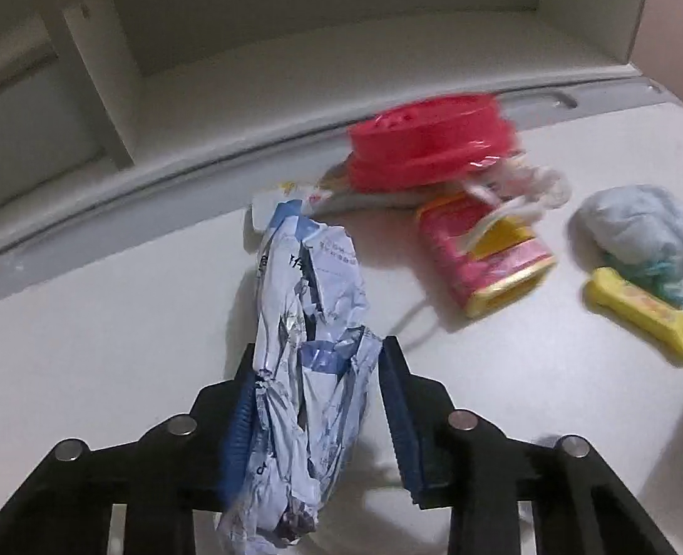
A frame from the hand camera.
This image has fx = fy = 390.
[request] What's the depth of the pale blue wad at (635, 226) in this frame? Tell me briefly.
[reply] That's 139 mm.
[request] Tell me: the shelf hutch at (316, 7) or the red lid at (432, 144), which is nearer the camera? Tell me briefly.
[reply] The red lid, it seems.
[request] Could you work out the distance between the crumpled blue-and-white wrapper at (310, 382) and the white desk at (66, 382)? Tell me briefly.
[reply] Estimated: 123 mm.
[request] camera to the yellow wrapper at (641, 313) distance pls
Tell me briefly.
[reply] The camera is 137 mm from the yellow wrapper at (641, 313).
